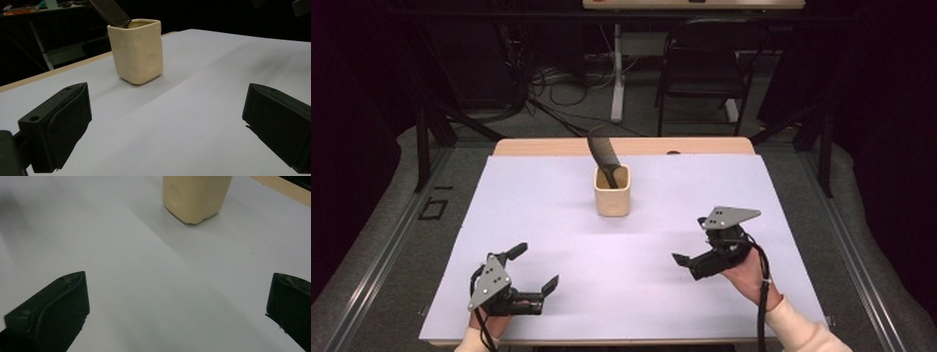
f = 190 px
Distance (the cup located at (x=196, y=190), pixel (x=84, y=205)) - 0.20 meters
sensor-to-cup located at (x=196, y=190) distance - 0.24 meters
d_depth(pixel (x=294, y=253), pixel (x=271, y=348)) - 0.07 meters
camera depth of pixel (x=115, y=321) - 0.21 meters
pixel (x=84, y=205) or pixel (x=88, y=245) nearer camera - pixel (x=88, y=245)
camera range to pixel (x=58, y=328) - 0.06 meters
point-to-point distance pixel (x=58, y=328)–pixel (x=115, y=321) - 0.15 meters
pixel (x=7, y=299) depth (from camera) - 0.23 meters
